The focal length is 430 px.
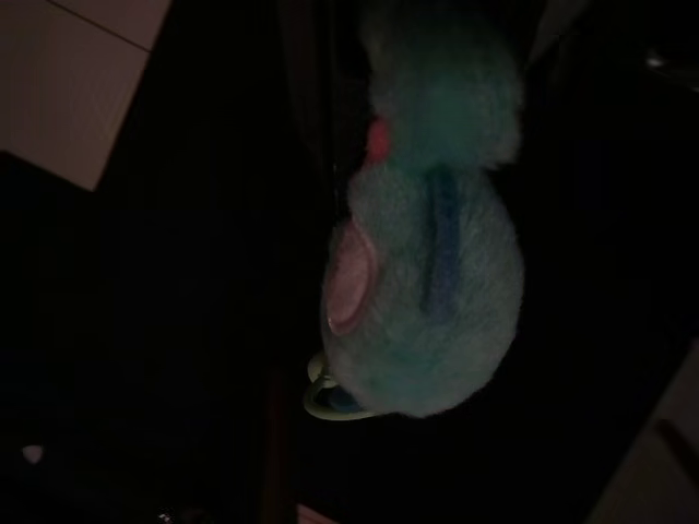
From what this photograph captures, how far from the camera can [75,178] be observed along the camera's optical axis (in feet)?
2.29

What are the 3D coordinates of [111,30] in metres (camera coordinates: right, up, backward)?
(-0.365, 0.373, -0.656)

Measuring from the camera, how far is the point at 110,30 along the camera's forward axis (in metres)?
0.66

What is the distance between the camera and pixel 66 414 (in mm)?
810

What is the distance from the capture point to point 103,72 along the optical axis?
2.184 feet

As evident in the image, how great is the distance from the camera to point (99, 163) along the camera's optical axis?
0.69 m

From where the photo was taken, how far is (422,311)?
70 millimetres

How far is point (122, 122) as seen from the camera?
2.217 feet

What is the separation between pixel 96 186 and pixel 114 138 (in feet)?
0.27

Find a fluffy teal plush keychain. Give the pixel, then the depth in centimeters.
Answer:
(426, 250), 6.7 centimeters

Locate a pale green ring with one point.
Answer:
[322,399]

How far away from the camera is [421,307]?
7.0 cm

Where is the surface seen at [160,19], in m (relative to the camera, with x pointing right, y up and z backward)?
(-0.286, 0.383, -0.644)
